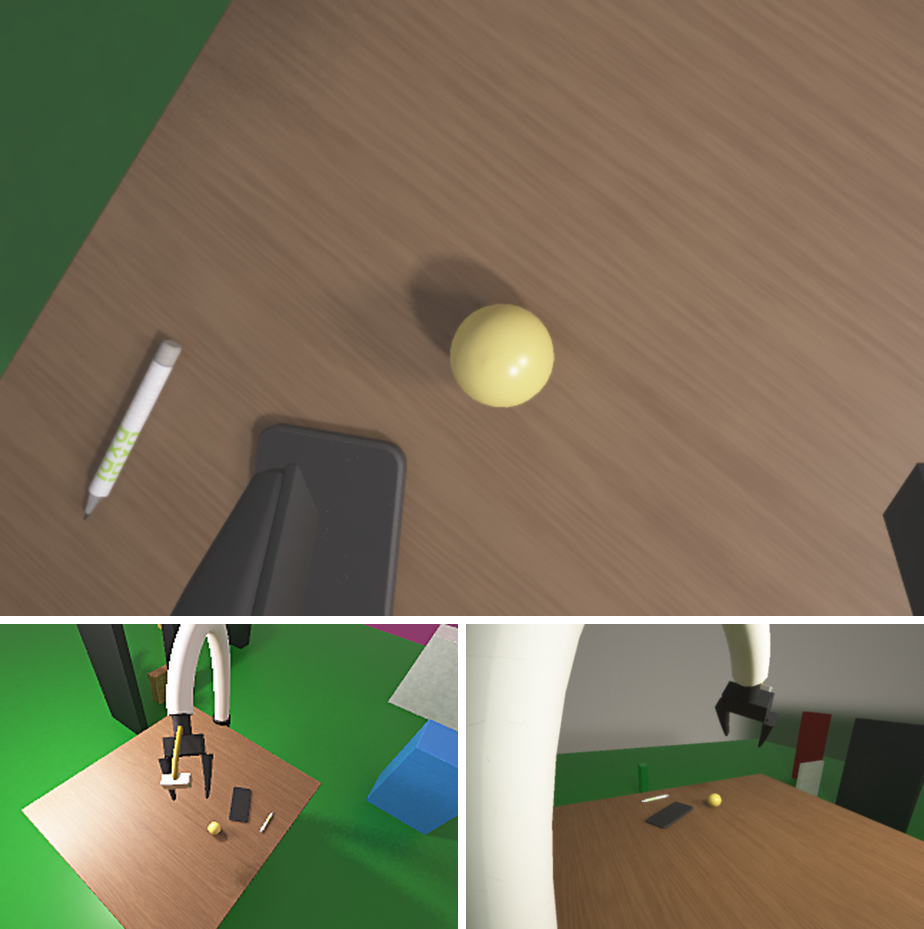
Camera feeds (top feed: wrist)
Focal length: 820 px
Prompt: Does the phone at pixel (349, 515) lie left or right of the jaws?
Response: Left, no doubt.

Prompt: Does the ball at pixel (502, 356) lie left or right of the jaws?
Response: Left, no doubt.

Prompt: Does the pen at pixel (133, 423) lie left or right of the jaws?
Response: Left, no doubt.

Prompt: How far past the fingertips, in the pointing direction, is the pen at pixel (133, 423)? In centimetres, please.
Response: 15.6 cm along the approach axis.

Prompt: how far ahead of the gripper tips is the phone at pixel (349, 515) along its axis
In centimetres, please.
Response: Around 11.3 cm forward.

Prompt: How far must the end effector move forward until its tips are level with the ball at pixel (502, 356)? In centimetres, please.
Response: That'd be 13.3 cm.

